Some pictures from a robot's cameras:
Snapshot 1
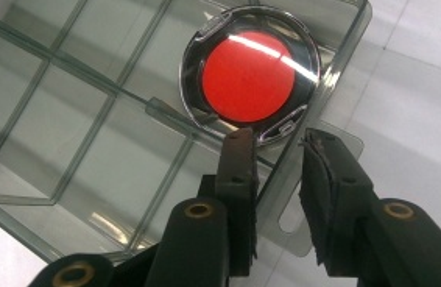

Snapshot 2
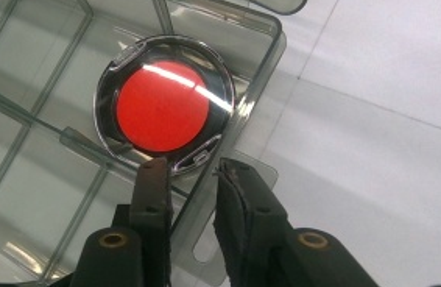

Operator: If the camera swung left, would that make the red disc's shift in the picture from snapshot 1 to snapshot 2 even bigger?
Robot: no
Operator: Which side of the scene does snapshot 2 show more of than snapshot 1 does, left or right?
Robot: right
